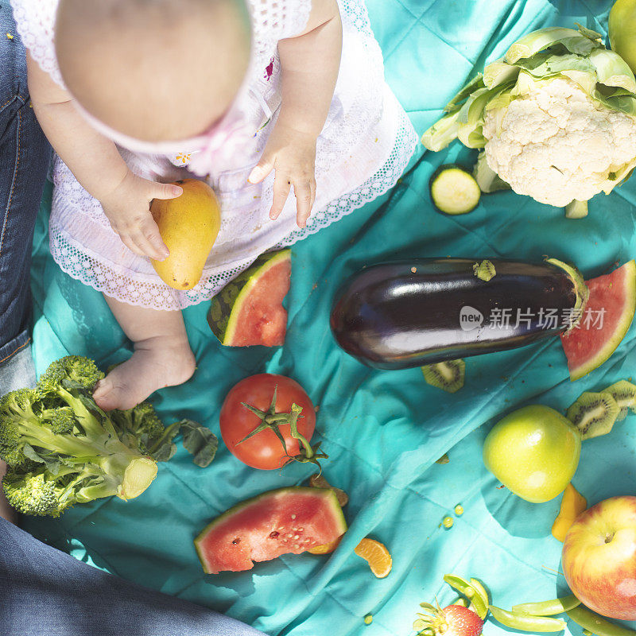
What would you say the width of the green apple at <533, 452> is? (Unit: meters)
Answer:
That'd be about 0.078 meters.
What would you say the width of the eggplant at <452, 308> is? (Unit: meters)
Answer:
That'd be about 0.080 meters.
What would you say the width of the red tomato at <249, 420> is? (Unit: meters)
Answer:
That'd be about 0.079 meters.
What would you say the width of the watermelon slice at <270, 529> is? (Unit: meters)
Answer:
That'd be about 0.054 meters.
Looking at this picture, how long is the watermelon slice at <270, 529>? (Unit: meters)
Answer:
It measures roughly 0.127 meters.
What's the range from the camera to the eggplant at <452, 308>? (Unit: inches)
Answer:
The camera is 27.9 inches from the eggplant at <452, 308>.
